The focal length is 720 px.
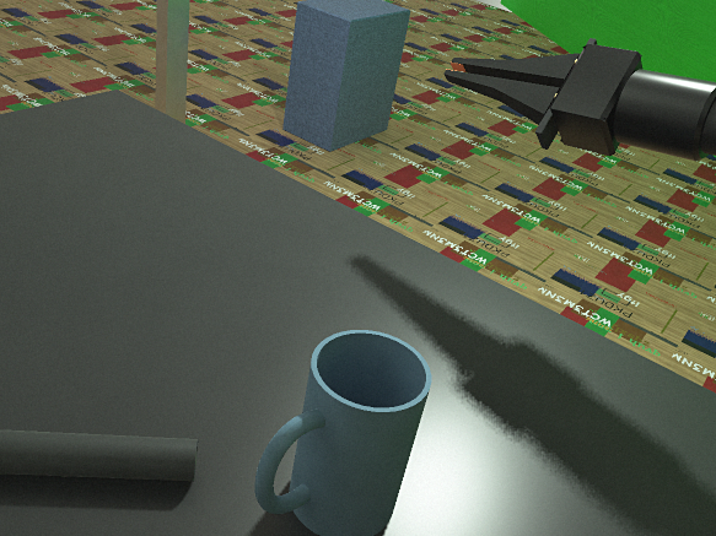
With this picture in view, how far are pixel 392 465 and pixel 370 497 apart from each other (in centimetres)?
2.5

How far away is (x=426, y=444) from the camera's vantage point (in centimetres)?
49.6

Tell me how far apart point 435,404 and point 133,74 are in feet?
8.108

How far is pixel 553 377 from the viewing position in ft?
1.908

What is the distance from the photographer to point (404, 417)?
373 mm

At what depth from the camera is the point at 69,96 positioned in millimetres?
2428

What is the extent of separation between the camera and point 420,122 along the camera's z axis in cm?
277.4

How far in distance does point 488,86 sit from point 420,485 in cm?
34.2

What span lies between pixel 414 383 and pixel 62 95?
2346mm

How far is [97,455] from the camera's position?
1.364 feet

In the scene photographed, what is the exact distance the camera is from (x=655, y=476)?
50.7cm

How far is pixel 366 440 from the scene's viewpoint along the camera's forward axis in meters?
0.375

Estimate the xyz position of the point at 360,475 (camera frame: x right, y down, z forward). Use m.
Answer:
(0.001, 0.112, 0.390)

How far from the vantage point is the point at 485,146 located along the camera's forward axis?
8.781 ft

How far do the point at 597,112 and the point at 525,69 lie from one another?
93 millimetres

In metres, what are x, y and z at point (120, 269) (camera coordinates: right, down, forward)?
(-0.198, 0.001, 0.607)

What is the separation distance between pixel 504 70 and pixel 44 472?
0.467m

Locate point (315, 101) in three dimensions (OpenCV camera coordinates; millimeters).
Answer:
(-139, -543, 2358)
